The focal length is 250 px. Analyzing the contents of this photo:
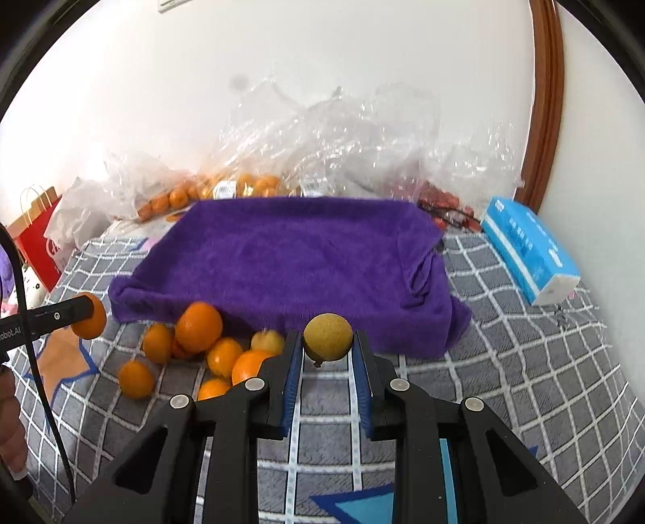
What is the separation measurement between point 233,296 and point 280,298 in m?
0.050

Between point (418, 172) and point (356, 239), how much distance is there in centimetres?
13.2

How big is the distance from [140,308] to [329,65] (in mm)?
476

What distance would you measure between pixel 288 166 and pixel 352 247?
7.89 inches

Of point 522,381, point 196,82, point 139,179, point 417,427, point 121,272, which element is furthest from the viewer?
point 196,82

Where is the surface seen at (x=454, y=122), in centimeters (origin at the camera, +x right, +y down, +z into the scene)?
(25.4, -30.1, 37.8)

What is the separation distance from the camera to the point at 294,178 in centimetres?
36.4

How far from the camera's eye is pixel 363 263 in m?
0.277

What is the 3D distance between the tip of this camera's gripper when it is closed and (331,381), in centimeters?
6.8

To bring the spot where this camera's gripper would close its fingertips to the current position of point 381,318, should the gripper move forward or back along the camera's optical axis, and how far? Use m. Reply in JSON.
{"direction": "forward", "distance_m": 0.053}

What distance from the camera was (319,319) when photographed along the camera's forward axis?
11.8 centimetres

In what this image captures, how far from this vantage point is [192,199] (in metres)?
0.427

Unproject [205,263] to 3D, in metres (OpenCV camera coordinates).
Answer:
(-0.150, -0.014, 0.280)

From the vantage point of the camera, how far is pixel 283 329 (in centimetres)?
19.3

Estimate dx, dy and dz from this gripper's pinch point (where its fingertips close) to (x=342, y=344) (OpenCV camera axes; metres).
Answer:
(0.006, -0.005, -0.019)

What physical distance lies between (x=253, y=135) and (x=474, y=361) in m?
0.444

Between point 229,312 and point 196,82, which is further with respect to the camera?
point 196,82

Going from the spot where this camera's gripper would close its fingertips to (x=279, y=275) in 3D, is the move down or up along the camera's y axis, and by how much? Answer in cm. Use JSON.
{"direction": "up", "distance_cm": 3.5}

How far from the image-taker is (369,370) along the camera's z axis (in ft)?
0.279

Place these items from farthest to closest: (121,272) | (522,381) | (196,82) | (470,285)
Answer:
(196,82), (121,272), (470,285), (522,381)

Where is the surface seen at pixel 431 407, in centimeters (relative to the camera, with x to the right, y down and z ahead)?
(3.1, 4.0, 6.3)

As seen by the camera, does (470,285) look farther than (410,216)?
No

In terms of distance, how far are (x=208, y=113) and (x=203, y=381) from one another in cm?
48.8

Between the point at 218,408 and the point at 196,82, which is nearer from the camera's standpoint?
the point at 218,408

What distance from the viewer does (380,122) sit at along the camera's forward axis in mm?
247

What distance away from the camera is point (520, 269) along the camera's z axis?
236 mm

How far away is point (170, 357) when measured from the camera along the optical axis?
181 mm
